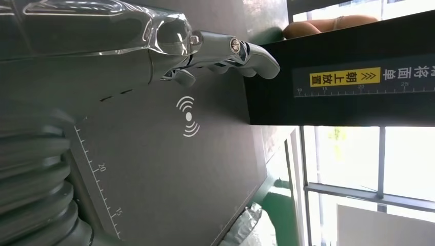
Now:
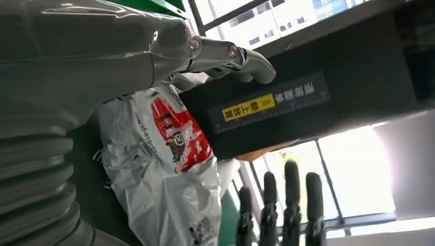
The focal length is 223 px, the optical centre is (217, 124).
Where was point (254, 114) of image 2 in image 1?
[348, 86]
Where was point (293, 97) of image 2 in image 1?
[410, 76]
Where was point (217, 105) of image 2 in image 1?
[304, 67]
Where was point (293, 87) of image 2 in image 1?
[415, 66]
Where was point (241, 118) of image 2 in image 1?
[330, 87]
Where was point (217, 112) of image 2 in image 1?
[303, 75]
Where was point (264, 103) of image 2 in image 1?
[365, 77]
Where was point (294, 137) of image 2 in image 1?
[390, 122]
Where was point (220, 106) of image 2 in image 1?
[309, 69]
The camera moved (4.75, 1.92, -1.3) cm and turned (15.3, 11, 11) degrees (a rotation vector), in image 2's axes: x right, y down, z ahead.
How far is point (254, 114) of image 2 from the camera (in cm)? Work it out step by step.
In image 1: (348, 86)
Lens distortion: small
Without the rotation = (348, 86) rotated by (-15.3, -11, -11) degrees = (291, 128)
Shift in x = 291 - 254 = 37 px
Pixels from centre = 291 - 217 = 74 px
Depth = (focal length * move right - pixels from centre * move ahead) / shift = (223 * 4.75 - 74 * (-1.3)) / 37 = (1059.25 - (-96.2)) / 37 = 1155.45 / 37 = 31.2 cm
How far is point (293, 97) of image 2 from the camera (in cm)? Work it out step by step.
In image 1: (410, 76)
Lens distortion: small
Without the rotation = (410, 76) rotated by (-15.3, -11, -11) degrees = (335, 112)
Shift in x = 335 - 293 = 42 px
Pixels from centre = 335 - 217 = 118 px
Depth = (focal length * move right - pixels from centre * move ahead) / shift = (223 * 4.75 - 118 * (-1.3)) / 42 = (1059.25 - (-153.4)) / 42 = 1212.65 / 42 = 28.9 cm
